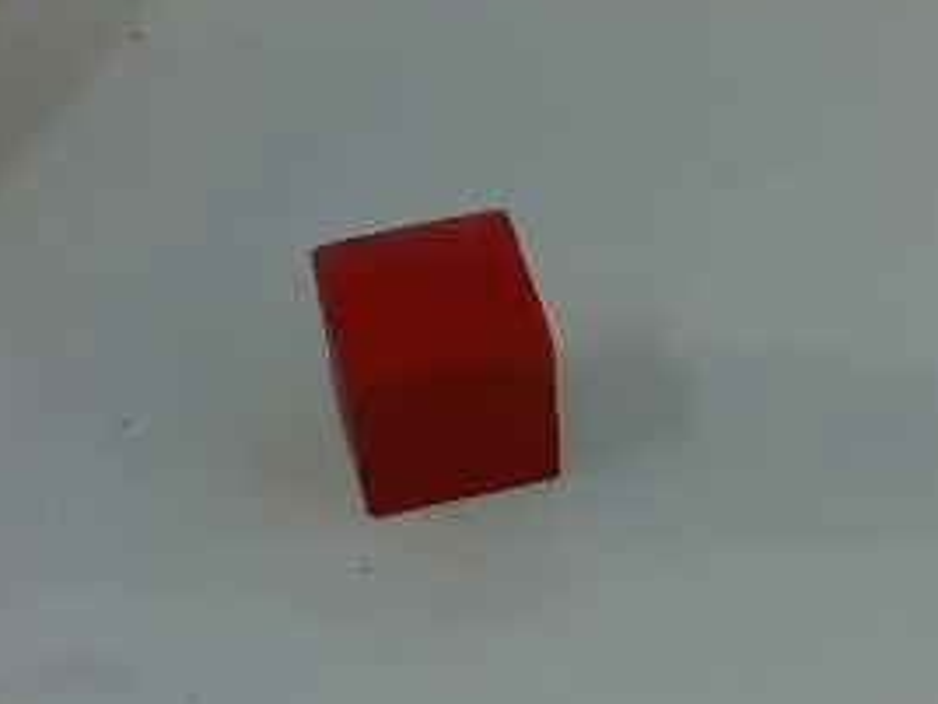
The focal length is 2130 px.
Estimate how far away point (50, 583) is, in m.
0.513
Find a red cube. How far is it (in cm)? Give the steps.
Pixel: (439, 334)
Opposite edges: (414, 226), (471, 496)
Apparent size = sqrt((471 - 414)^2 + (496 - 226)^2) = 276 px
True size ≈ 6.7 cm
Depth = focal length * true size / apparent size = 2130 * 6.7 / 276 = 51.7 cm
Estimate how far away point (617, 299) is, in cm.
57.1
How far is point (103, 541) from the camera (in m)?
0.521
